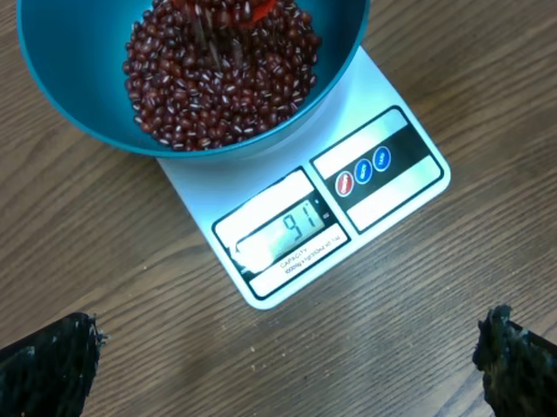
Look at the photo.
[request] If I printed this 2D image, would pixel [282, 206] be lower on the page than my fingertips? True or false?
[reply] False.
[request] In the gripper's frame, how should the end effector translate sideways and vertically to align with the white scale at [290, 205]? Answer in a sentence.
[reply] Go 0.2 cm to the left and 4.4 cm down.
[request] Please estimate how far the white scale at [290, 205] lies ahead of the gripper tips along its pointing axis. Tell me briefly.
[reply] Close to 15.1 cm.
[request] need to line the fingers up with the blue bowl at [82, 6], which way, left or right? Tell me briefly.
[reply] Left!
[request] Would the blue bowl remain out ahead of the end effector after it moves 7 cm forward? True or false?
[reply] true
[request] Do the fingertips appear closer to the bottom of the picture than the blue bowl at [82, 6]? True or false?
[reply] True.
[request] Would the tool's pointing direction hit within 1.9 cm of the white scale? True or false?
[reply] false
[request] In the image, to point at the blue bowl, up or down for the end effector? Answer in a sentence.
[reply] That's a move up.
